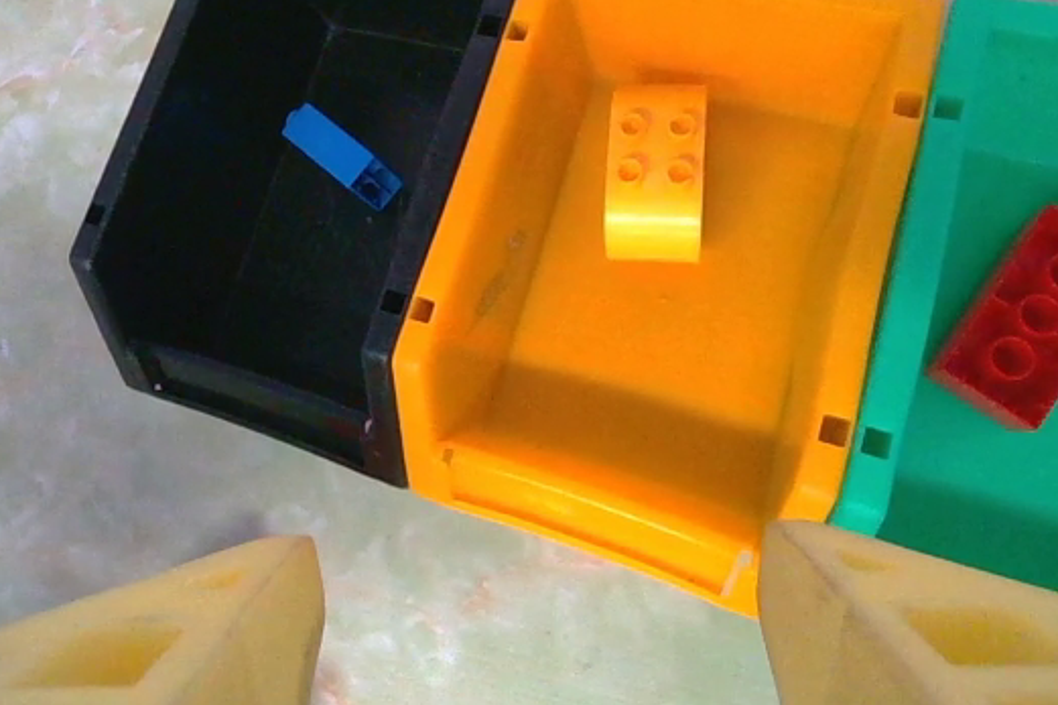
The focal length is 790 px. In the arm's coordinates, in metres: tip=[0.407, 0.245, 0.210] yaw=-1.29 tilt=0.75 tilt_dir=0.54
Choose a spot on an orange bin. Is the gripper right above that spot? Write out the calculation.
Orange bin: pixel (480, 257)
Spot straight below the gripper: (654, 515)
Offset right in the picture ≈ -0.045 m
Offset up in the picture ≈ 0.075 m
Picture right, in the arm's axes = (cos(yaw), sin(yaw)) = (cos(-1.29), sin(-1.29)) = (0.277, -0.961)
Picture up, in the arm's axes = (-sin(yaw), cos(yaw)) = (0.961, 0.277)
Move = offset right × picture right + offset up × picture up = -0.045 × (0.277, -0.961) + 0.075 × (0.961, 0.277) = (0.060, 0.064) m
Target = tip + move = (0.407, 0.245) + (0.060, 0.064) = (0.467, 0.309) m
Distance to move = √(0.060² + 0.064²) = 0.088 m
Lined up (within 0.02 m)? 0.088 ≥ 0.02, so no
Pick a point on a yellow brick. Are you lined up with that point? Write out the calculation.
Yellow brick: pixel (654, 169)
Spot straight below the gripper: (654, 515)
Offset right in the picture ≈ 0.007 m
Offset up in the picture ≈ 0.107 m
Picture right, in the arm's axes = (cos(yaw), sin(yaw)) = (cos(-1.29), sin(-1.29)) = (0.277, -0.961)
Picture up, in the arm's axes = (-sin(yaw), cos(yaw)) = (0.961, 0.277)
Move = offset right × picture right + offset up × picture up = 0.007 × (0.277, -0.961) + 0.107 × (0.961, 0.277) = (0.105, 0.023) m
Target = tip + move = (0.407, 0.245) + (0.105, 0.023) = (0.512, 0.268) m
Distance to move = √(0.105² + 0.023²) = 0.107 m
Lined up (within 0.02 m)? 0.107 ≥ 0.02, so no
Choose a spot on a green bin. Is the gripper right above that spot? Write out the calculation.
Green bin: pixel (1028, 498)
Spot straight below the gripper: (654, 515)
Offset right in the picture ≈ 0.114 m
Offset up in the picture ≈ 0.002 m
Picture right, in the arm's axes = (cos(yaw), sin(yaw)) = (cos(-1.29), sin(-1.29)) = (0.277, -0.961)
Picture up, in the arm's axes = (-sin(yaw), cos(yaw)) = (0.961, 0.277)
Move = offset right × picture right + offset up × picture up = 0.114 × (0.277, -0.961) + 0.002 × (0.961, 0.277) = (0.034, -0.109) m
Target = tip + move = (0.407, 0.245) + (0.034, -0.109) = (0.441, 0.136) m
Distance to move = √(0.034² + (-0.109)²) = 0.114 m
Lined up (within 0.02 m)? 0.114 ≥ 0.02, so no
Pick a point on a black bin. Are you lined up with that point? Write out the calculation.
Black bin: pixel (173, 153)
Spot straight below the gripper: (654, 515)
Offset right in the picture ≈ -0.158 m
Offset up in the picture ≈ 0.124 m
Picture right, in the arm's axes = (cos(yaw), sin(yaw)) = (cos(-1.29), sin(-1.29)) = (0.277, -0.961)
Picture up, in the arm's axes = (-sin(yaw), cos(yaw)) = (0.961, 0.277)
Move = offset right × picture right + offset up × picture up = -0.158 × (0.277, -0.961) + 0.124 × (0.961, 0.277) = (0.075, 0.186) m
Target = tip + move = (0.407, 0.245) + (0.075, 0.186) = (0.482, 0.431) m
Distance to move = √(0.075² + 0.186²) = 0.201 m
Lined up (within 0.02 m)? 0.201 ≥ 0.02, so no
